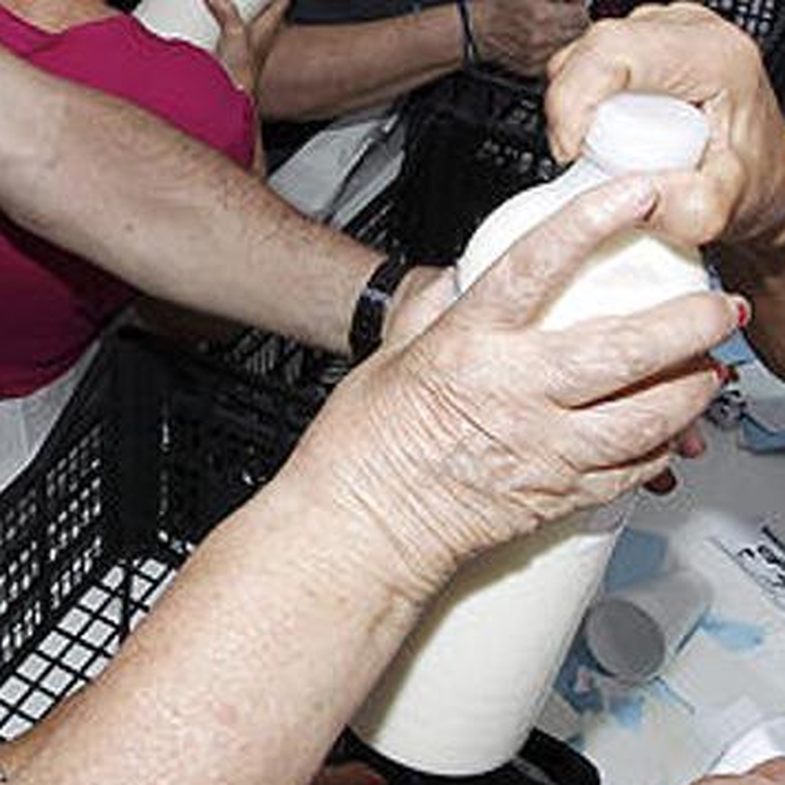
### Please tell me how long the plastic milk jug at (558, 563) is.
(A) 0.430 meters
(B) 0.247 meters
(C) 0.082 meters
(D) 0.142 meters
(B) 0.247 meters

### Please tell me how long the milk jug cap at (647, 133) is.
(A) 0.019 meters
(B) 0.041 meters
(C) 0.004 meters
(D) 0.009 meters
(B) 0.041 meters

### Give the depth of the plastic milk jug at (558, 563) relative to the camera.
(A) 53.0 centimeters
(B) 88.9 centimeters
(B) 88.9 centimeters

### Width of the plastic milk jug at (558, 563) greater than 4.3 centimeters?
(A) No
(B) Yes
(B) Yes

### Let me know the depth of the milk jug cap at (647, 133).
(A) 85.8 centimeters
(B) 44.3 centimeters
(A) 85.8 centimeters

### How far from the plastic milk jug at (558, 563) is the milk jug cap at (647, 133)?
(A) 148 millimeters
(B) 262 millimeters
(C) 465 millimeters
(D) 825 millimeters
(A) 148 millimeters

